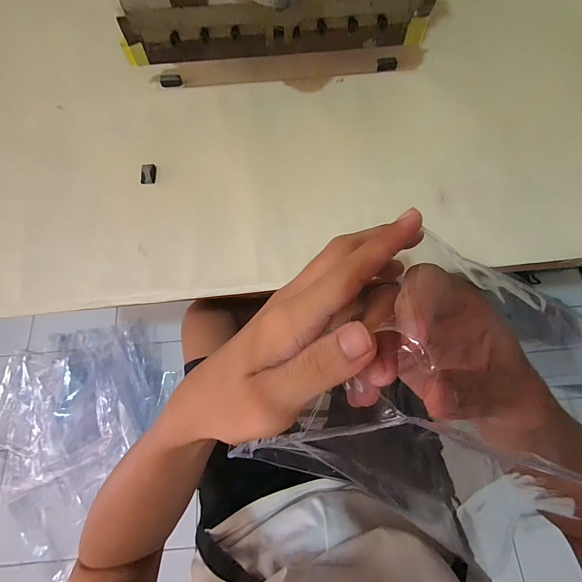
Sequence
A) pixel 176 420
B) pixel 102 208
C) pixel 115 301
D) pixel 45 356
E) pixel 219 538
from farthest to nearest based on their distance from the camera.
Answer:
pixel 45 356, pixel 219 538, pixel 102 208, pixel 115 301, pixel 176 420

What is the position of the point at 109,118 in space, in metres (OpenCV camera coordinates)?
(-0.213, -0.202, 0.361)

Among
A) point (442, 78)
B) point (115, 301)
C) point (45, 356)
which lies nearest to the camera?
point (115, 301)

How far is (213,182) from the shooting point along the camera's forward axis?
1.089 ft

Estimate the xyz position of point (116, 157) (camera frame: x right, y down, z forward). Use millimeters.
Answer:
(-190, -145, 334)

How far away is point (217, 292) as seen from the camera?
0.288 m

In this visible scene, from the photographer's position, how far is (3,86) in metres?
0.381

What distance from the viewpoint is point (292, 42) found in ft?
1.017

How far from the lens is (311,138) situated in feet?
1.160

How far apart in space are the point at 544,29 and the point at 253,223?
44.4cm

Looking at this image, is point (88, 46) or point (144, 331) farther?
point (144, 331)

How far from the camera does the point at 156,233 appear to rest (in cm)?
31.2

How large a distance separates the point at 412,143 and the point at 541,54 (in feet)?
0.690

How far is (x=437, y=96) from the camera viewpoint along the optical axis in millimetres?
367

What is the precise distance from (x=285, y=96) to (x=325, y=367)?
352 millimetres

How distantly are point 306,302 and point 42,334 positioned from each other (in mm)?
1459

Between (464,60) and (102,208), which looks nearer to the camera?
(102,208)

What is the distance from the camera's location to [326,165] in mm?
341

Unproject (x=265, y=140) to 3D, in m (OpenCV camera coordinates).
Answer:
(-0.028, -0.171, 0.350)

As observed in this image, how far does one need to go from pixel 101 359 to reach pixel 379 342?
3.892 feet

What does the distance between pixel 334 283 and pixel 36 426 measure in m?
1.258

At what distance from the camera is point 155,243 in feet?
1.009
